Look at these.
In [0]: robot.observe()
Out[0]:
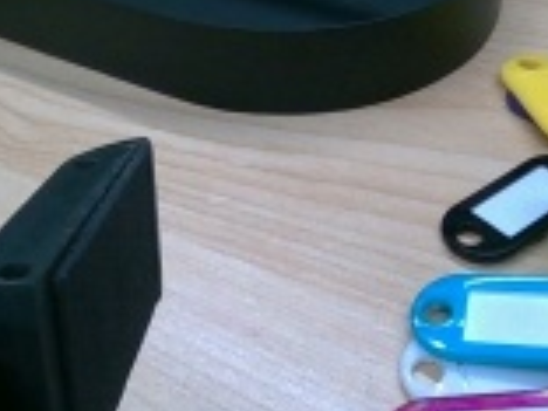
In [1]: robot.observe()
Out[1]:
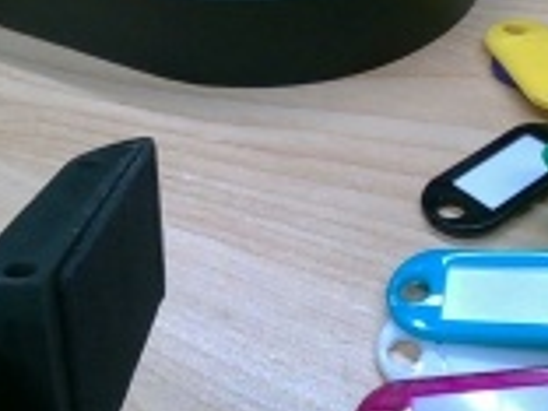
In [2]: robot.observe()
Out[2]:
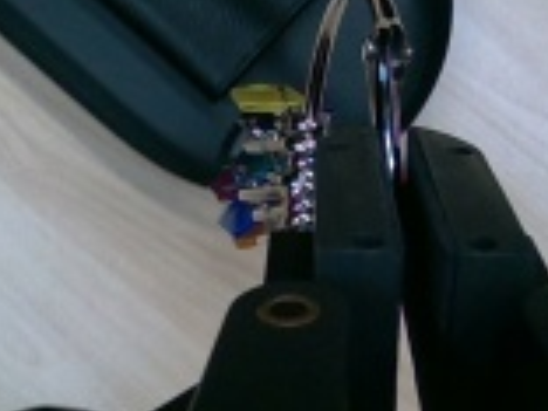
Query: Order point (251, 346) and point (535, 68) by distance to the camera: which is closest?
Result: The nearer to the camera, of point (251, 346) and point (535, 68), is point (251, 346).
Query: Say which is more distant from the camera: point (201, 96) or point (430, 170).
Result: Of point (201, 96) and point (430, 170), the more distant from the viewpoint is point (201, 96).
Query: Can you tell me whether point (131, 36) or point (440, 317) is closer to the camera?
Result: Weighing point (131, 36) against point (440, 317) for camera distance, the nearer is point (440, 317).
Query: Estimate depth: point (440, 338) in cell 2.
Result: The z-distance from the camera to point (440, 338) in cell 2 is 81 mm.
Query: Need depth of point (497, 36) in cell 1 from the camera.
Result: From the look of it, point (497, 36) in cell 1 is 221 mm from the camera.
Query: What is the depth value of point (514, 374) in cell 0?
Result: From the lens, point (514, 374) in cell 0 is about 156 mm away.
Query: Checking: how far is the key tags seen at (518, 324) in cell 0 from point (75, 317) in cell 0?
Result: The estimated distance from point (75, 317) in cell 0 to the key tags seen at (518, 324) in cell 0 is 112 mm.
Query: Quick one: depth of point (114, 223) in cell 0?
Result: From where the picture was taken, point (114, 223) in cell 0 is about 83 mm away.
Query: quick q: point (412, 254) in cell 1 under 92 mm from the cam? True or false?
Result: False
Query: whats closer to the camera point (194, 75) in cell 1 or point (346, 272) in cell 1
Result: The nearer to the camera, of point (194, 75) in cell 1 and point (346, 272) in cell 1, is point (346, 272) in cell 1.
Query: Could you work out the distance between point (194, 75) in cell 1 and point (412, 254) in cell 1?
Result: Point (412, 254) in cell 1 lies at a distance from point (194, 75) in cell 1 of about 87 mm.
